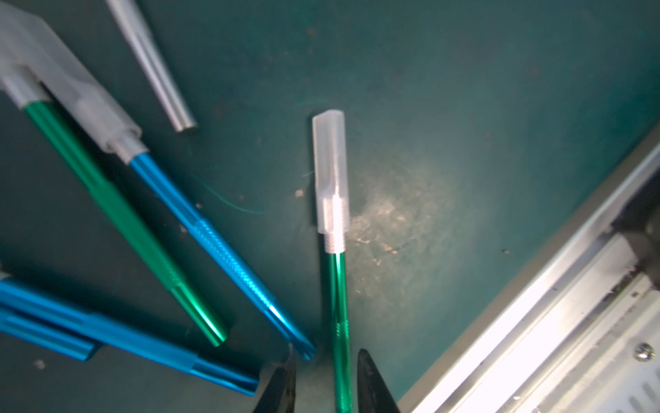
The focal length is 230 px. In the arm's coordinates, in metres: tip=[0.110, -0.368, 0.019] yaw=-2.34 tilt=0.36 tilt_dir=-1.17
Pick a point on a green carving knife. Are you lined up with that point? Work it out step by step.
Green carving knife: at (337, 286)
Where the gripper would land: (324, 340)
Gap right in the image ≈ 0.004 m
Gap up in the image ≈ 0.026 m
Image right, in the arm's axes = (cos(yaw), sin(yaw)) = (cos(-2.34), sin(-2.34)) = (-0.696, -0.718)
Image up, in the arm's axes = (-sin(yaw), cos(yaw)) = (0.718, -0.696)
Move = gap right * image right + gap up * image up = 0.004 * (-0.696, -0.718) + 0.026 * (0.718, -0.696) = (0.016, -0.021) m
Goal = tip + move = (0.110, -0.368) + (0.016, -0.021) = (0.126, -0.389) m
Distance to move = sqrt(0.016^2 + (-0.021)^2) = 0.026 m
Lined up (within 0.02 m)? 0.026 >= 0.02, so no
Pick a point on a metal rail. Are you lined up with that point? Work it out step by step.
Metal rail: at (535, 322)
Where the gripper would land: (324, 340)
Gap right in the image ≈ 0.107 m
Gap up in the image ≈ -0.002 m
Image right, in the arm's axes = (cos(yaw), sin(yaw)) = (cos(-2.34), sin(-2.34)) = (-0.696, -0.718)
Image up, in the arm's axes = (-sin(yaw), cos(yaw)) = (0.718, -0.696)
Move = gap right * image right + gap up * image up = 0.107 * (-0.696, -0.718) + (-0.002) * (0.718, -0.696) = (-0.076, -0.075) m
Goal = tip + move = (0.110, -0.368) + (-0.076, -0.075) = (0.034, -0.443) m
Distance to move = sqrt((-0.076)^2 + (-0.075)^2) = 0.107 m
Lined up (within 0.02 m)? 0.107 >= 0.02, so no
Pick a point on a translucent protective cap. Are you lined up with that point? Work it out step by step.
Translucent protective cap: at (330, 171)
Where the gripper would land: (324, 340)
Gap right in the image ≈ 0.002 m
Gap up in the image ≈ 0.067 m
Image right, in the arm's axes = (cos(yaw), sin(yaw)) = (cos(-2.34), sin(-2.34)) = (-0.696, -0.718)
Image up, in the arm's axes = (-sin(yaw), cos(yaw)) = (0.718, -0.696)
Move = gap right * image right + gap up * image up = 0.002 * (-0.696, -0.718) + 0.067 * (0.718, -0.696) = (0.047, -0.048) m
Goal = tip + move = (0.110, -0.368) + (0.047, -0.048) = (0.157, -0.416) m
Distance to move = sqrt(0.047^2 + (-0.048)^2) = 0.067 m
Lined up (within 0.02 m)? 0.067 >= 0.02, so no
